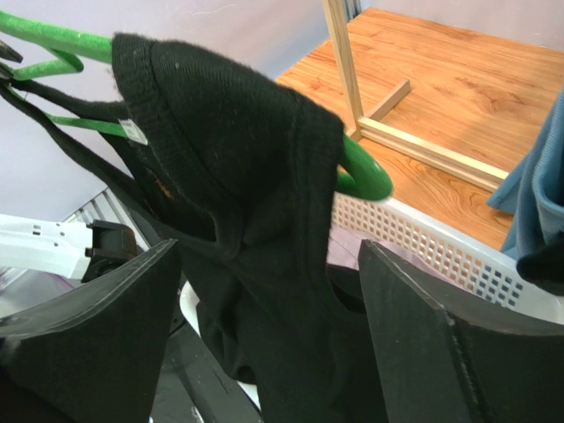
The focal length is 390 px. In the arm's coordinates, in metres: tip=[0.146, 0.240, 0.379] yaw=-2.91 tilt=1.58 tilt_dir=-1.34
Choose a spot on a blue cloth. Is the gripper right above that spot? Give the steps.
Blue cloth: at (560, 191)
Going straight down, the gripper lands: below the picture
Error right in the picture: about 0.150 m
Error up in the picture: about 0.068 m
Picture right, in the arm's axes = (cos(yaw), sin(yaw)) = (cos(-2.91), sin(-2.91)) = (-0.973, -0.230)
Picture up, in the arm's axes = (-sin(yaw), cos(yaw)) = (0.230, -0.973)
Move = error right * picture right + error up * picture up = 0.150 * (-0.973, -0.230) + 0.068 * (0.230, -0.973) = (-0.130, -0.101) m
New position = tip + move = (0.146, 0.240) + (-0.130, -0.101) = (0.016, 0.139) m
Distance to move = sqrt((-0.130)^2 + (-0.101)^2) = 0.165 m
Lined up (within 0.02 m)? 0.165 >= 0.02, so no
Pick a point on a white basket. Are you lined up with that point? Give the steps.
White basket: at (475, 266)
Going straight down, the gripper lands: below the picture
Error right in the picture: about 0.133 m
Error up in the picture: about 0.128 m
Picture right, in the arm's axes = (cos(yaw), sin(yaw)) = (cos(-2.91), sin(-2.91)) = (-0.973, -0.230)
Picture up, in the arm's axes = (-sin(yaw), cos(yaw)) = (0.230, -0.973)
Move = error right * picture right + error up * picture up = 0.133 * (-0.973, -0.230) + 0.128 * (0.230, -0.973) = (-0.100, -0.155) m
New position = tip + move = (0.146, 0.240) + (-0.100, -0.155) = (0.046, 0.085) m
Distance to move = sqrt((-0.100)^2 + (-0.155)^2) = 0.184 m
Lined up (within 0.02 m)? 0.184 >= 0.02, so no
